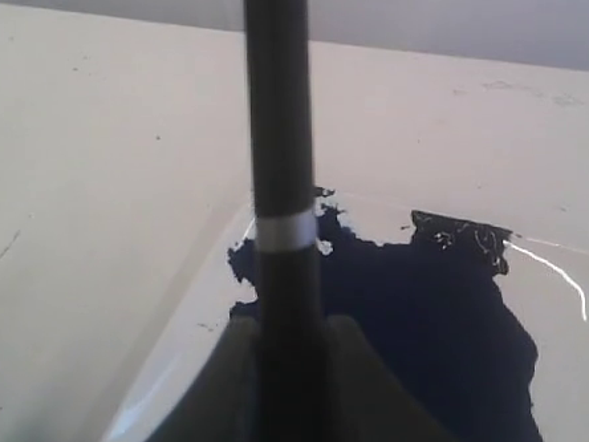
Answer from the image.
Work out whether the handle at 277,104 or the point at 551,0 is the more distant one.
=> The point at 551,0
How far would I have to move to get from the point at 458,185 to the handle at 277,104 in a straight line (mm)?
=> 353 mm
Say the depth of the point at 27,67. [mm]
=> 583 mm
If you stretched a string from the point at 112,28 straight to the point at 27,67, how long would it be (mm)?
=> 84 mm
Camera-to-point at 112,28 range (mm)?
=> 603 mm
